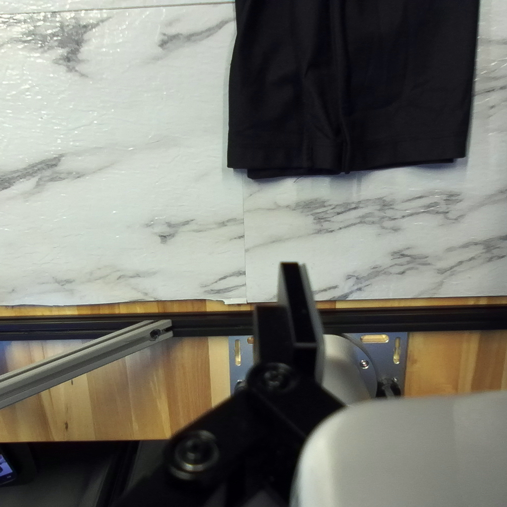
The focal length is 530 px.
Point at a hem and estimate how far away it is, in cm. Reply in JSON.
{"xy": [354, 161], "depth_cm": 48.1}
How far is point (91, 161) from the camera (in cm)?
49.8
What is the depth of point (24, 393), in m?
0.455
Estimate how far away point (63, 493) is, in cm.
101.9
